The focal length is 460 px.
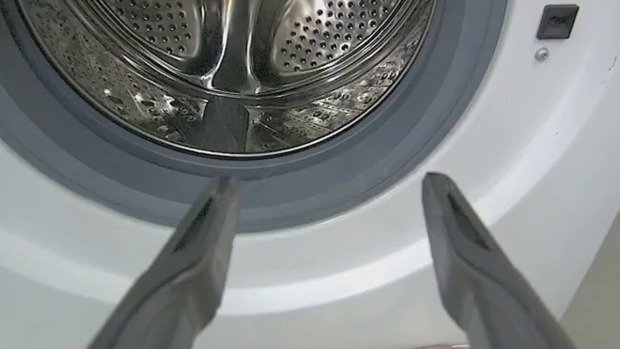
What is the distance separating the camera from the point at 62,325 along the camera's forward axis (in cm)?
40.5

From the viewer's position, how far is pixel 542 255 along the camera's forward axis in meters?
0.39

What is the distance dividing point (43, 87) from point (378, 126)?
0.26 meters

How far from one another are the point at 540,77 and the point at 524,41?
0.03 metres

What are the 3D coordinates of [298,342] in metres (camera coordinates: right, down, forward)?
(-0.013, 0.163, 0.448)

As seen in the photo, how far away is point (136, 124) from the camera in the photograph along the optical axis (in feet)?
1.38

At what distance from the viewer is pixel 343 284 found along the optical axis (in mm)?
410

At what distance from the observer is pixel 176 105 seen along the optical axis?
43.2 cm

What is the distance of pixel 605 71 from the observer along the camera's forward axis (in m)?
0.29

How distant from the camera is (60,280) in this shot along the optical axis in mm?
377

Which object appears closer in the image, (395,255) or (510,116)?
(510,116)

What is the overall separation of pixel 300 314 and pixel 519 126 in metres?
0.25

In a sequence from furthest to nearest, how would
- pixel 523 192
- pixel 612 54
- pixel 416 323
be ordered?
pixel 416 323, pixel 523 192, pixel 612 54

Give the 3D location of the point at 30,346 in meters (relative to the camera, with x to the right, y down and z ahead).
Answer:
(-0.250, 0.154, 0.422)

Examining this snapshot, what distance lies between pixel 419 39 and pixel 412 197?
0.405ft

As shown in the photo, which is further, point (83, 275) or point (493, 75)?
point (83, 275)

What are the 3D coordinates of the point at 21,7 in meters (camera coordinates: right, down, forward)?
(-0.212, -0.122, 0.339)

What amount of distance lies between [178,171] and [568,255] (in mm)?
353

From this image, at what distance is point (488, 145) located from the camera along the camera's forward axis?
0.34 meters

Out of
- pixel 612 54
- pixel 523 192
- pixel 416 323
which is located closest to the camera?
pixel 612 54

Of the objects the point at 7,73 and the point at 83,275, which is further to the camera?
the point at 83,275

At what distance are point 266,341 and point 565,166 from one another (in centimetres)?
30.5

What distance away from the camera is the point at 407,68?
357 mm
